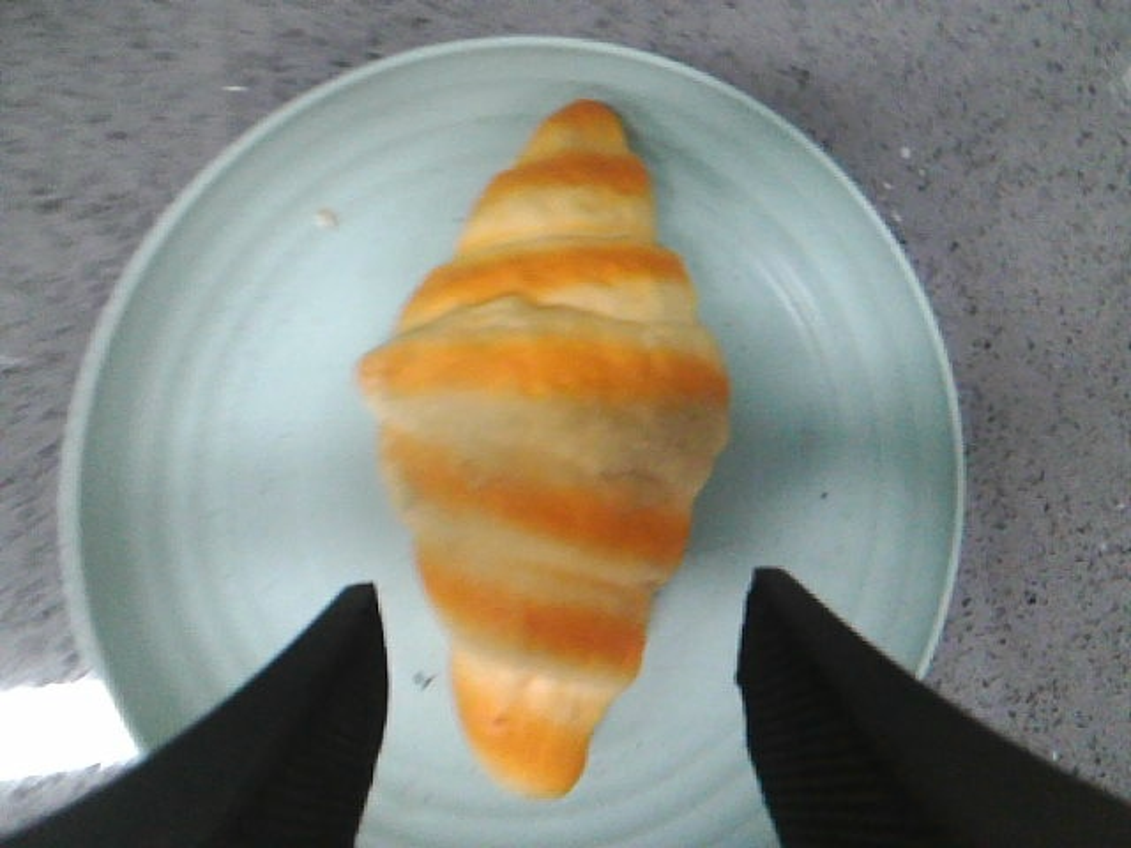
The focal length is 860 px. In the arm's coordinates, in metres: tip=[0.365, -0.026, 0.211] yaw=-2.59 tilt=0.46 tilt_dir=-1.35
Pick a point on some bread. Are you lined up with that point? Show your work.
Bread: pixel (548, 389)
Spot straight below the gripper: (524, 581)
Gap right in the image ≈ 0.004 m
Gap up in the image ≈ 0.040 m
Image right, in the arm's axes = (cos(yaw), sin(yaw)) = (cos(-2.59), sin(-2.59)) = (-0.852, -0.524)
Image up, in the arm's axes = (-sin(yaw), cos(yaw)) = (0.524, -0.852)
Move = gap right × image right + gap up × image up = 0.004 × (-0.852, -0.524) + 0.040 × (0.524, -0.852) = (0.018, -0.036) m
Target = tip + move = (0.365, -0.026) + (0.018, -0.036) = (0.383, -0.062) m
Distance to move = √(0.018² + (-0.036)²) = 0.040 m
Lined up (within 0.02 m)? 0.040 ≥ 0.02, so no
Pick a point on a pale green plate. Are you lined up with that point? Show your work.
Pale green plate: pixel (225, 504)
Spot straight below the gripper: (524, 581)
Gap right in the image ≈ -0.068 m
Gap up in the image ≈ 0.018 m
Image right, in the arm's axes = (cos(yaw), sin(yaw)) = (cos(-2.59), sin(-2.59)) = (-0.852, -0.524)
Image up, in the arm's axes = (-sin(yaw), cos(yaw)) = (0.524, -0.852)
Move = gap right × image right + gap up × image up = -0.068 × (-0.852, -0.524) + 0.018 × (0.524, -0.852) = (0.067, 0.020) m
Target = tip + move = (0.365, -0.026) + (0.067, 0.020) = (0.432, -0.006) m
Distance to move = √(0.067² + 0.020²) = 0.070 m
Lined up (within 0.02 m)? 0.070 ≥ 0.02, so no
